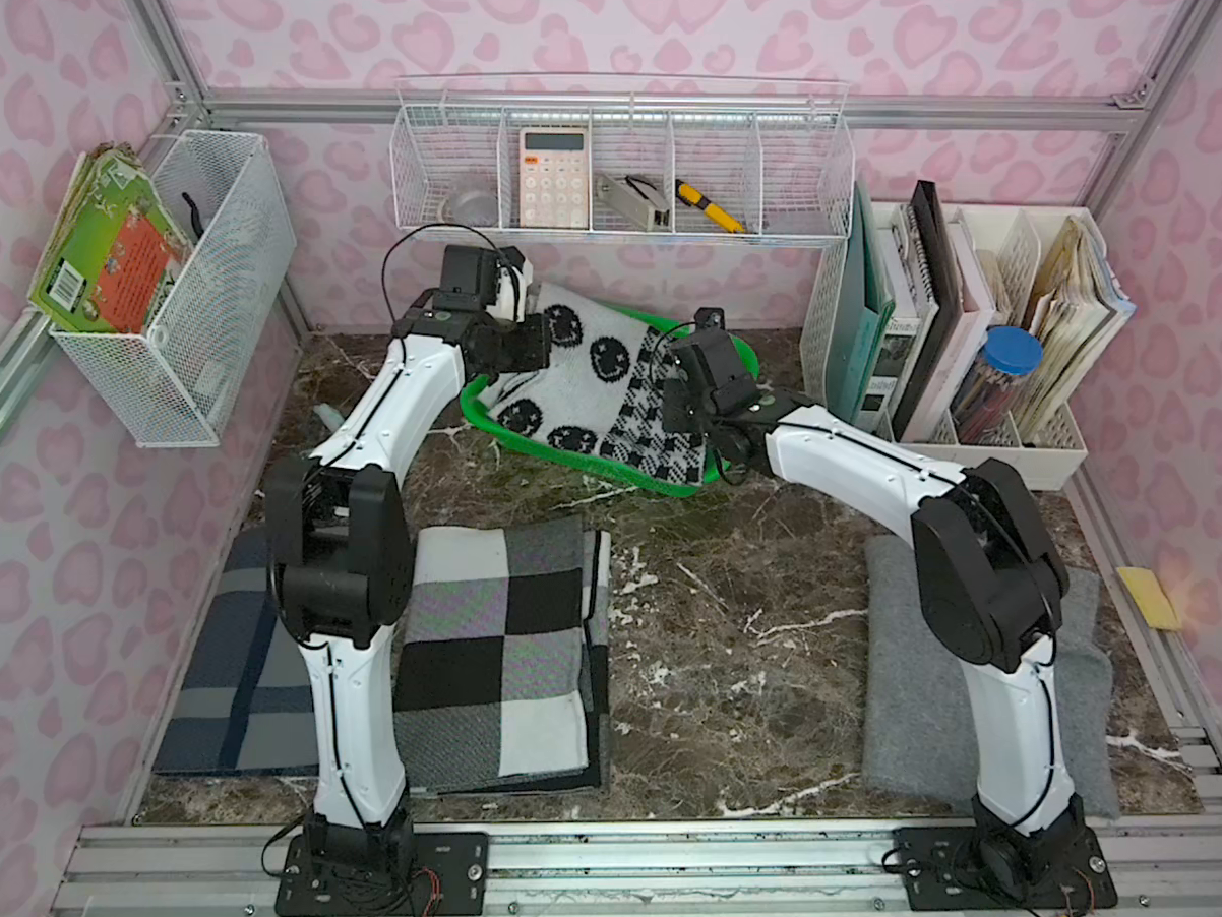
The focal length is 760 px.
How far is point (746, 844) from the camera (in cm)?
77.5
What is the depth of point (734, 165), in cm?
102.4
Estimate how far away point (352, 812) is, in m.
0.634
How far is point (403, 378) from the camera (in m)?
0.651
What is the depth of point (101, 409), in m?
0.774
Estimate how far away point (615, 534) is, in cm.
99.2
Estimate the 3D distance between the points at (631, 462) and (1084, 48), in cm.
75.3
